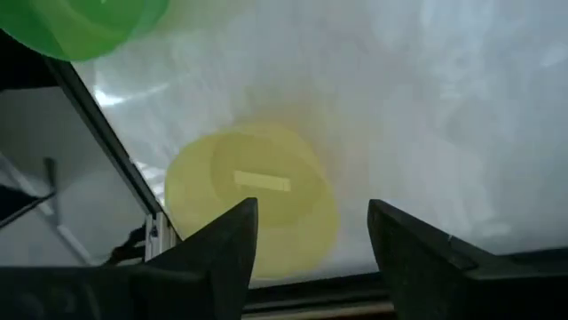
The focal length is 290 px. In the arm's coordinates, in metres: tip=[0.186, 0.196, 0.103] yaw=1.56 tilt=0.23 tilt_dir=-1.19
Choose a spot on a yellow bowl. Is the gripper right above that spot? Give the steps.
Yellow bowl: pixel (269, 160)
Spot straight below the gripper: (334, 121)
Offset right in the picture ~ -0.049 m
Offset up in the picture ~ -0.037 m
Picture right, in the arm's axes = (cos(yaw), sin(yaw)) = (cos(1.56), sin(1.56)) = (0.011, 1.000)
Picture up, in the arm's axes = (-sin(yaw), cos(yaw)) = (-1.000, 0.011)
Move = offset right * picture right + offset up * picture up = -0.049 * (0.011, 1.000) + (-0.037) * (-1.000, 0.011) = (0.036, -0.049) m
New position = tip + move = (0.186, 0.196) + (0.036, -0.049) = (0.222, 0.147) m
Length of the move = sqrt(0.036**2 + (-0.049)**2) = 0.061 m
Lined up (within 0.02 m)? 0.061 >= 0.02, so no
